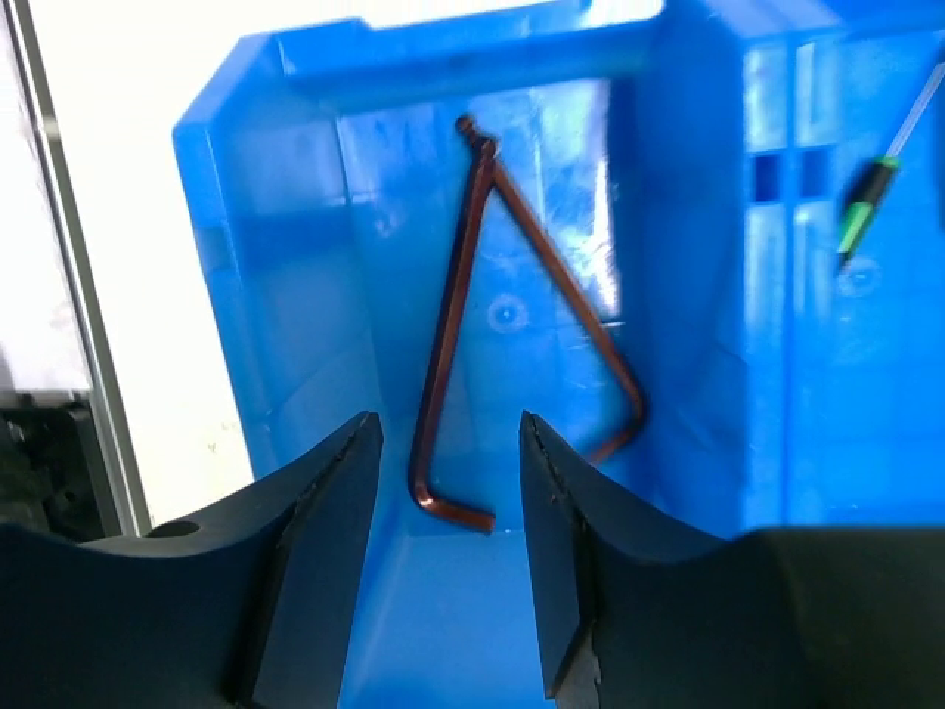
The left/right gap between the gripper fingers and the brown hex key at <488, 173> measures 1.2 centimetres right.
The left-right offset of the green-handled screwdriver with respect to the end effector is 16.6 centimetres right.
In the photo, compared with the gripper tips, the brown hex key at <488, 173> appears higher.
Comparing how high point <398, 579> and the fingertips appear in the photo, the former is lower.
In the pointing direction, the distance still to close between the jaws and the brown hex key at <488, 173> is 13.4 centimetres.
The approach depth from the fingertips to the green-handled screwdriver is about 11.9 centimetres.
